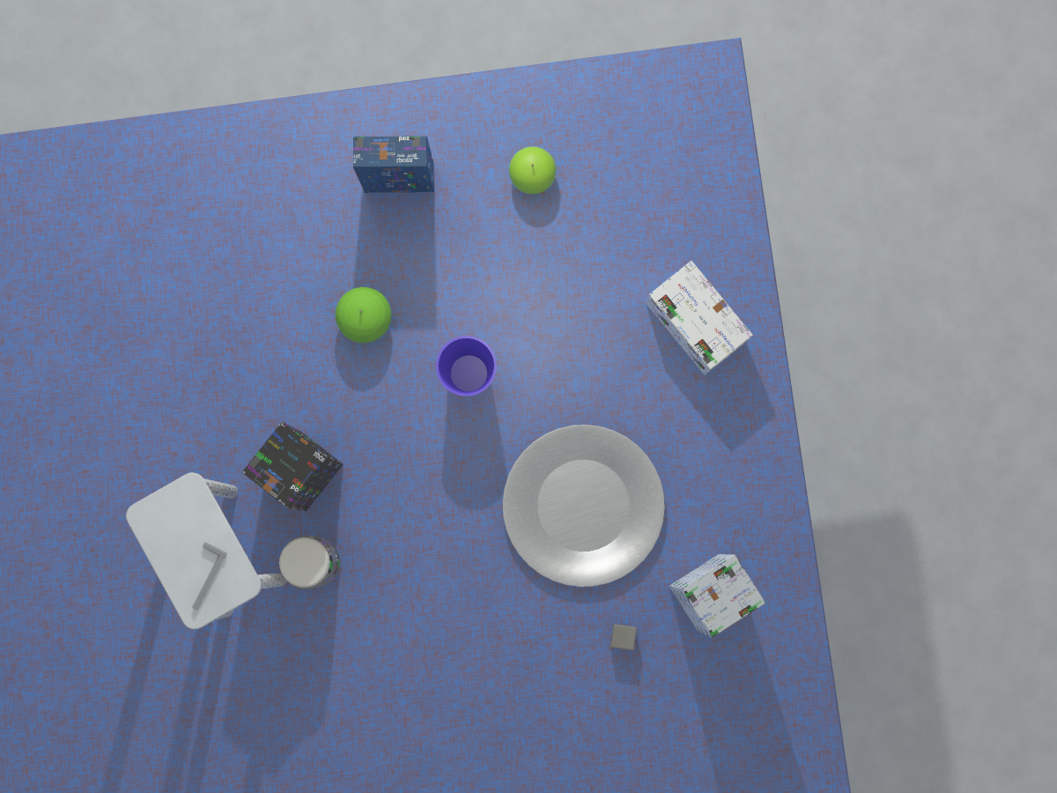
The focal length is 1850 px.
> Tell me how far into the scene the plate at (583, 505) sits, measured from the camera. Report lengths in feet. Roughly is fine.
8 feet
> how far away is the spot at (617, 492) from the camera in this shot
Report lengths in feet. Roughly is fine.
8 feet
> Determine whether the jar at (309, 562) is located at a distance greater than 4.4 feet from the camera. Yes or no?
Yes
> Please tell me the depth of the box at (698, 317) as seen from the camera. Report lengths in feet. Roughly is fine.
8 feet
> depth of the spot at (1027, 22)
Report lengths in feet. Roughly is fine.
11 feet
